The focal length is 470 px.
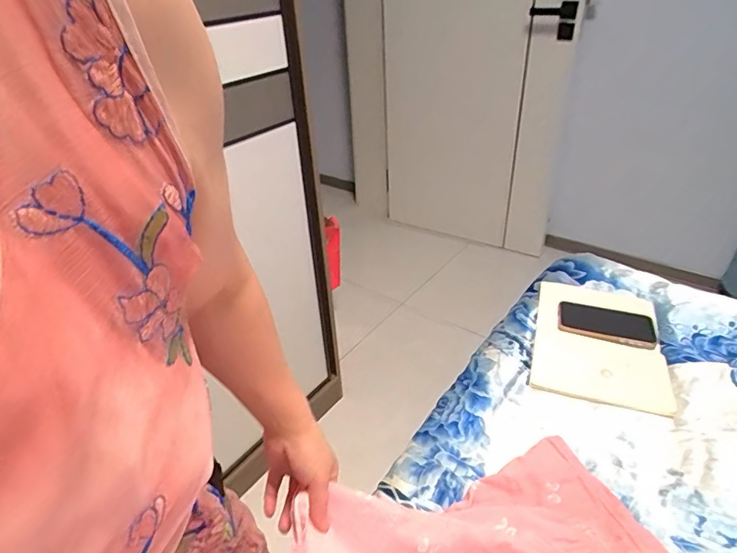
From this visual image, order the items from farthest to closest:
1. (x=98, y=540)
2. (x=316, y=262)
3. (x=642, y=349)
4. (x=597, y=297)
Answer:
(x=316, y=262)
(x=597, y=297)
(x=642, y=349)
(x=98, y=540)

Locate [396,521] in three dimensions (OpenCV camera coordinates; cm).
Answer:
(3.1, 27.7, 53.9)

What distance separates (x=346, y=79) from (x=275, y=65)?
148.4cm

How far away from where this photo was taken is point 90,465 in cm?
16.3

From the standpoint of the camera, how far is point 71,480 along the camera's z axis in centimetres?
15.4

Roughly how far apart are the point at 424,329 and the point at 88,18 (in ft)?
6.366

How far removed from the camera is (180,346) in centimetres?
22.3

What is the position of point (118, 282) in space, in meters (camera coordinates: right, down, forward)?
(-0.094, 0.002, 0.175)

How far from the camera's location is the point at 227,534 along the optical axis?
1.551ft

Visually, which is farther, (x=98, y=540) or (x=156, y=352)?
(x=156, y=352)

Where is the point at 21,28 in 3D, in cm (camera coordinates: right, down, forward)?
(-10.3, -7.4, 13.8)

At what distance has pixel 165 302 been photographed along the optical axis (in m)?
0.205

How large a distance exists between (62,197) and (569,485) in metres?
0.668

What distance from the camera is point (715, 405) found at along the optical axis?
2.531 feet

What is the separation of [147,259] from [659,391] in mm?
857

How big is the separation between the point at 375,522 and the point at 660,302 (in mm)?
797

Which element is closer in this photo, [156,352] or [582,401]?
[156,352]

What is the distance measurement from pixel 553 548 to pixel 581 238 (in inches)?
94.34

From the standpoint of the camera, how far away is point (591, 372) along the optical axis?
0.816 meters

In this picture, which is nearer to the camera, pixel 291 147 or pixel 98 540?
pixel 98 540

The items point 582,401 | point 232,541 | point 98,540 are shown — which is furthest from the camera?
point 582,401

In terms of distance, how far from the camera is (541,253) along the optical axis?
8.174 ft

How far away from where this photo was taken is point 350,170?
2764 millimetres
